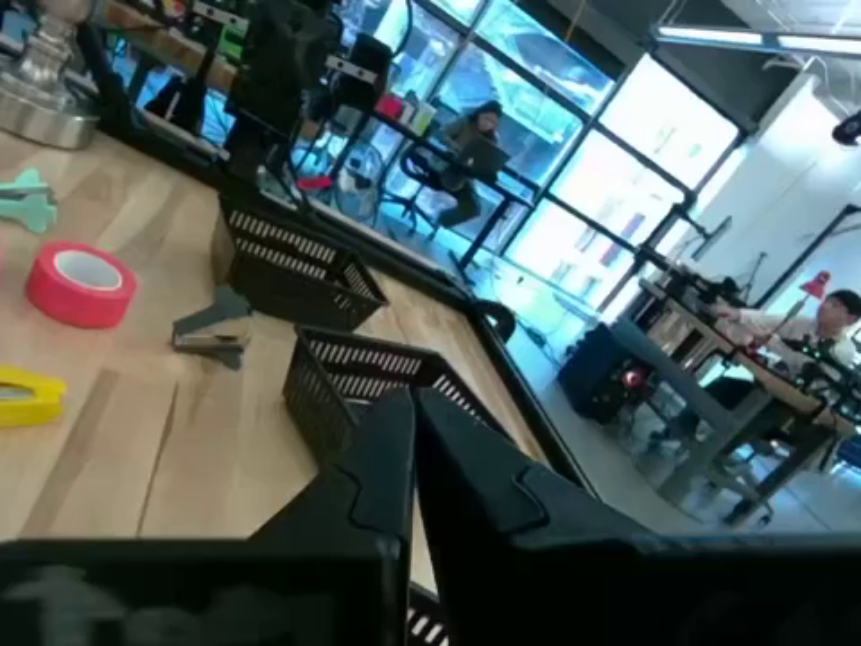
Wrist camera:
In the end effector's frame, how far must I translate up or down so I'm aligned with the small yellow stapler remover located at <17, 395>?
7.1 cm down.
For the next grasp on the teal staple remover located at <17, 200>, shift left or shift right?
Left.
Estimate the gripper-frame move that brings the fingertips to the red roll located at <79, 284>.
18.6 cm to the left; 4.7 cm down; 24.1 cm forward.
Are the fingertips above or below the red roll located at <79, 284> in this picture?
Below.
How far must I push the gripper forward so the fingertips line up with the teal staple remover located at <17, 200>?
31.9 cm.
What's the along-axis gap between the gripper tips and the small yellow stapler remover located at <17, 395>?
14.4 cm.
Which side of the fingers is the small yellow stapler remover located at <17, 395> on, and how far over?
17.4 cm to the left.
